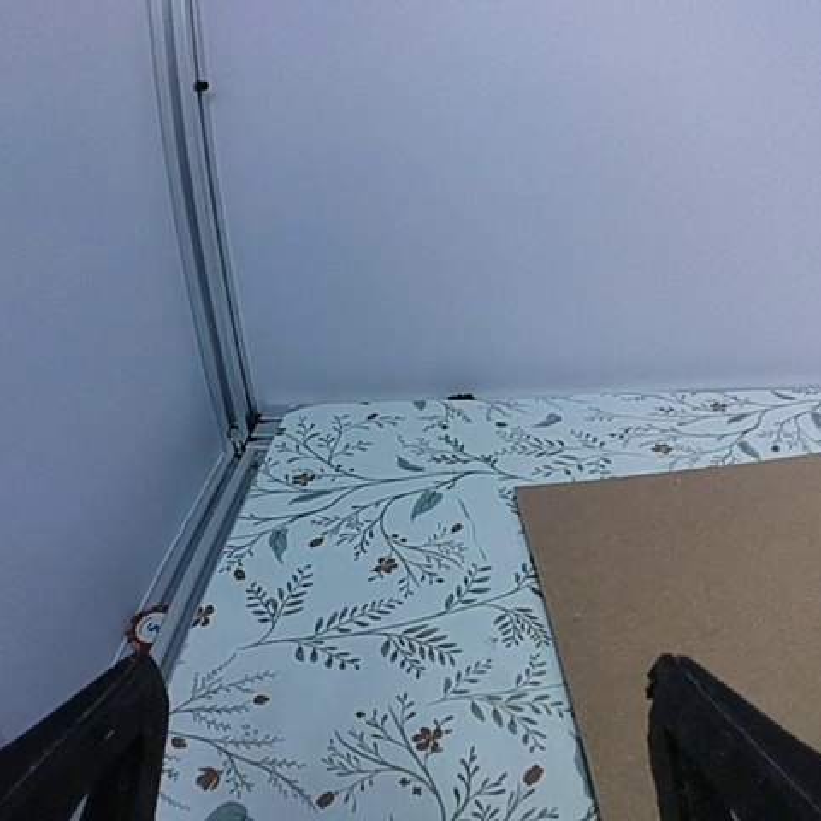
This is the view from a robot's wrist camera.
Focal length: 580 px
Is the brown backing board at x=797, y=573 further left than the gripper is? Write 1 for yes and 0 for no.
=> 0
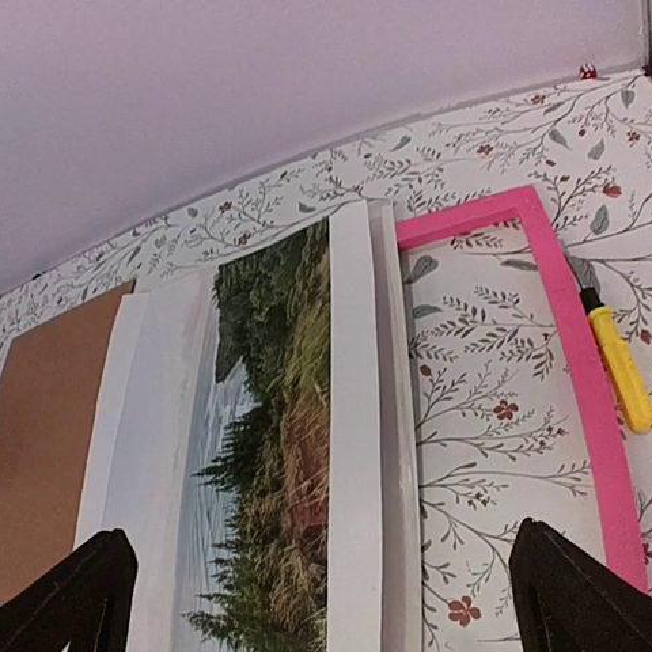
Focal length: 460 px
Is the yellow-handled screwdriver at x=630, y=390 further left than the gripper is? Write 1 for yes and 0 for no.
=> 0
